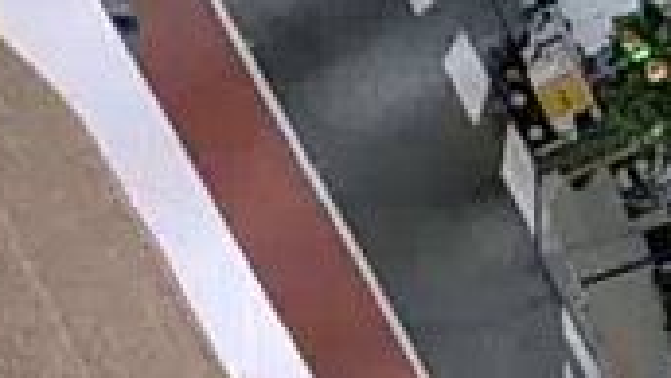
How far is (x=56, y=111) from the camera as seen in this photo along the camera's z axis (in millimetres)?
357

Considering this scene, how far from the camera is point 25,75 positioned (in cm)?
34.6

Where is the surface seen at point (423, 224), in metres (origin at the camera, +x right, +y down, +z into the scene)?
(0.393, 0.170, 4.214)

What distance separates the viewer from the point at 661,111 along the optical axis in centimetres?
874.5

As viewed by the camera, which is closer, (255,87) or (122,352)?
(122,352)

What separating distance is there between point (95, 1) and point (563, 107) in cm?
853.3

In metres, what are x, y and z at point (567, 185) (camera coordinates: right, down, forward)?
(2.175, -0.025, 8.902)

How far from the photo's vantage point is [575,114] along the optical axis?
8.703 meters

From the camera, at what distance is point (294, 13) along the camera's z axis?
385.4 centimetres

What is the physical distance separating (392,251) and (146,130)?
3.174m

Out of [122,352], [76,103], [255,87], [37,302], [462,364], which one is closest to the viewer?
[37,302]

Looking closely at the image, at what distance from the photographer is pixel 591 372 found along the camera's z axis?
247.54 inches

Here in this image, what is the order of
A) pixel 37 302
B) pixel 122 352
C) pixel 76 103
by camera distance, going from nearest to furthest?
pixel 37 302 < pixel 122 352 < pixel 76 103

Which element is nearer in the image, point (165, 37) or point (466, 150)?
point (165, 37)

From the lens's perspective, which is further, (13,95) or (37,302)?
(13,95)

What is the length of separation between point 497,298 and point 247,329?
4.554 metres

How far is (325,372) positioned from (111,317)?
2224 millimetres

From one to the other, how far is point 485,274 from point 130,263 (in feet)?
15.107

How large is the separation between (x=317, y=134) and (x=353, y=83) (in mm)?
830

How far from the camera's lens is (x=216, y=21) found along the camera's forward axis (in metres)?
2.964

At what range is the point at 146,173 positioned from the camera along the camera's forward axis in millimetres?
437

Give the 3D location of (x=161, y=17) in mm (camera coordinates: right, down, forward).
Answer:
(-528, -524, 2547)

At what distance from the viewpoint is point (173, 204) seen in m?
0.446
